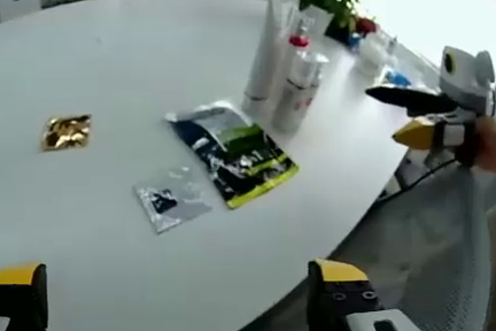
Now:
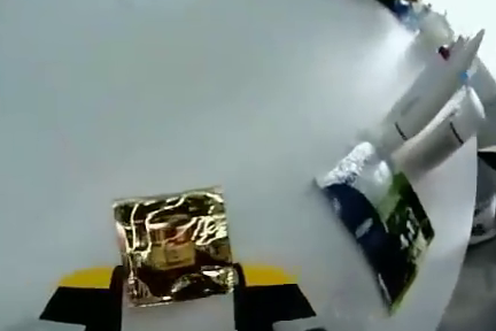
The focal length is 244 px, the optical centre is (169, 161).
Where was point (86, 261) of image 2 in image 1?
[36, 142]
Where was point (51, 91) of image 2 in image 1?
[42, 81]
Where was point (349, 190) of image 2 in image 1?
[192, 124]
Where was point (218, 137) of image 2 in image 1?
[116, 99]
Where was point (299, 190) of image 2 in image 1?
[153, 122]
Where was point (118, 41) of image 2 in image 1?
[83, 61]
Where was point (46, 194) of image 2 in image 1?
[27, 119]
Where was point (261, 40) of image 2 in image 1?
[169, 60]
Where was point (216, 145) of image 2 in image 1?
[113, 102]
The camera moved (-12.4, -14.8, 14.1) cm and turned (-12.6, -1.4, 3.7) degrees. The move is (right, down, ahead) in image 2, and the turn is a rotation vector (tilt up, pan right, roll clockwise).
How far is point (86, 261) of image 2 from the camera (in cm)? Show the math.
In image 1: (36, 142)
Lens distortion: too large to triangulate
Depth by eye ≈ 14.9 cm
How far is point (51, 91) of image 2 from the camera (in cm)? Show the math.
In image 1: (42, 81)
Lens distortion: too large to triangulate
Depth by eye ≈ 22.1 cm
